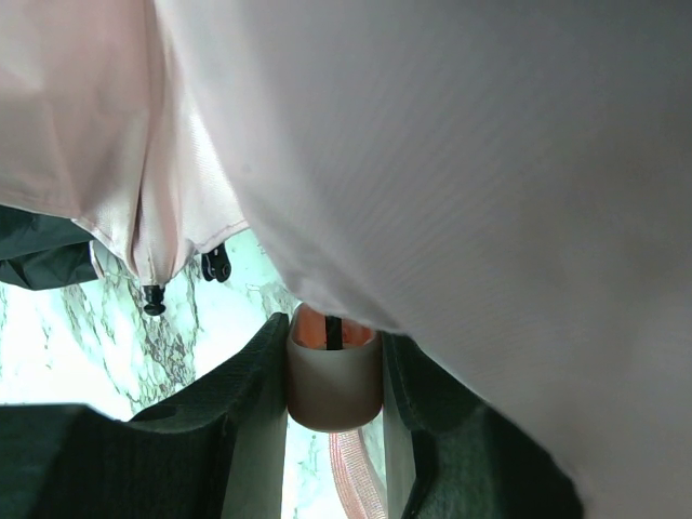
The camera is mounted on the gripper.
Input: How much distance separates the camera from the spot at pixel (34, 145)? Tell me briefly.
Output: Its depth is about 16.1cm.
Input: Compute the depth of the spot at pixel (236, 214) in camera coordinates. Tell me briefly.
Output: It's roughly 17.5cm from the lens.
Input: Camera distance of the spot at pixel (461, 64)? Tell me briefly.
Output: Around 13.3cm.
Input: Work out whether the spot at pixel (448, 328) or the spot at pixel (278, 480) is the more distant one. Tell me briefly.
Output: My answer is the spot at pixel (448, 328).
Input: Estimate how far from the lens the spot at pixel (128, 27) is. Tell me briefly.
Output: 15.9cm, roughly.
